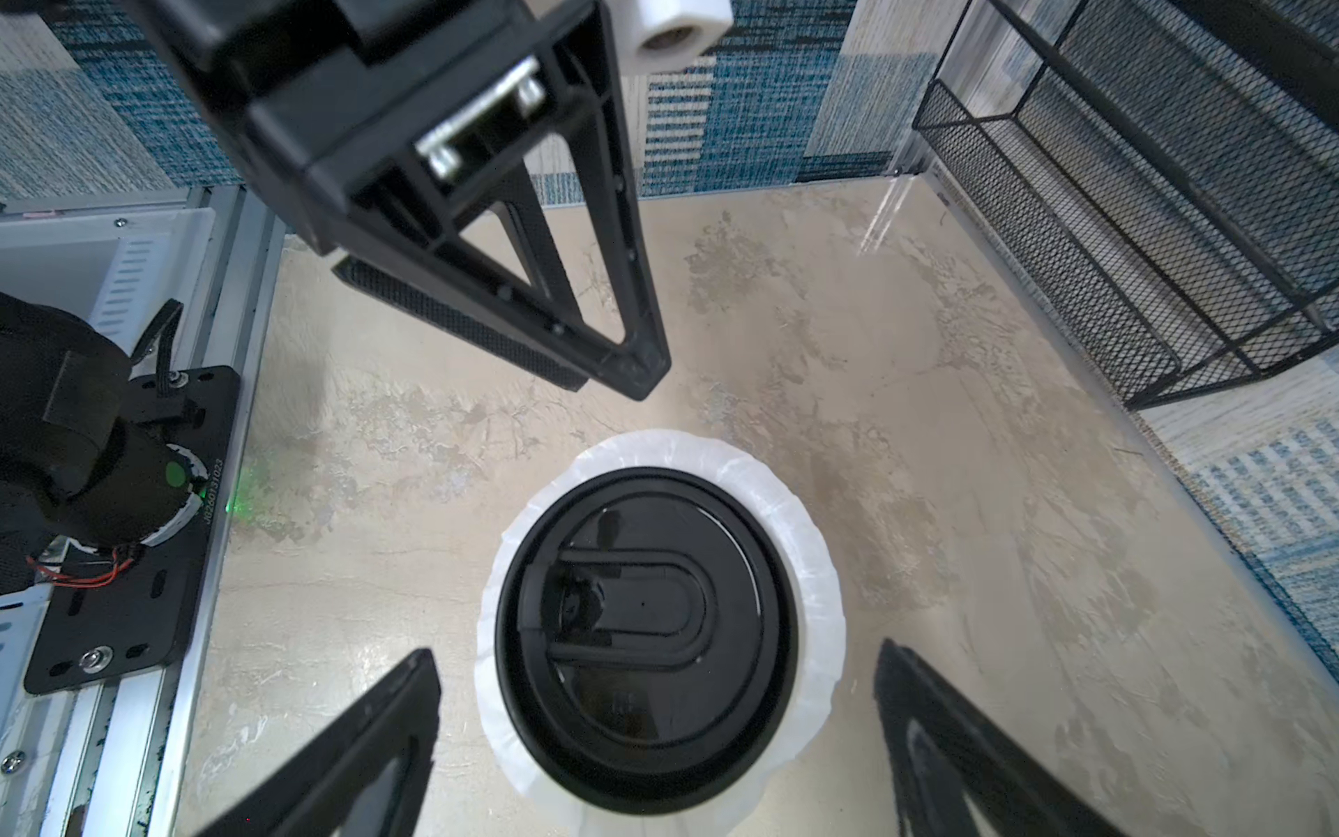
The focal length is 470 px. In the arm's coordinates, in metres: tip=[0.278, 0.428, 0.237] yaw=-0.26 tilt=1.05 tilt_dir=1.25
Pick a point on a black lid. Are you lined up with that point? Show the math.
Black lid: pixel (648, 643)
Spot straight below the gripper: (648, 700)
Error right in the picture ≈ 0.000 m
Error up in the picture ≈ 0.013 m
Picture right, in the arm's axes = (cos(yaw), sin(yaw)) = (cos(-0.26), sin(-0.26)) = (0.966, -0.257)
Picture up, in the arm's axes = (-sin(yaw), cos(yaw)) = (0.257, 0.966)
Move = error right × picture right + error up × picture up = 0.000 × (0.966, -0.257) + 0.013 × (0.257, 0.966) = (0.003, 0.013) m
New position = tip + move = (0.278, 0.428) + (0.003, 0.013) = (0.281, 0.441) m
Length of the move = √(0.003² + 0.013²) = 0.013 m
Lined up (within 0.02 m)? 0.013 < 0.02, so yes
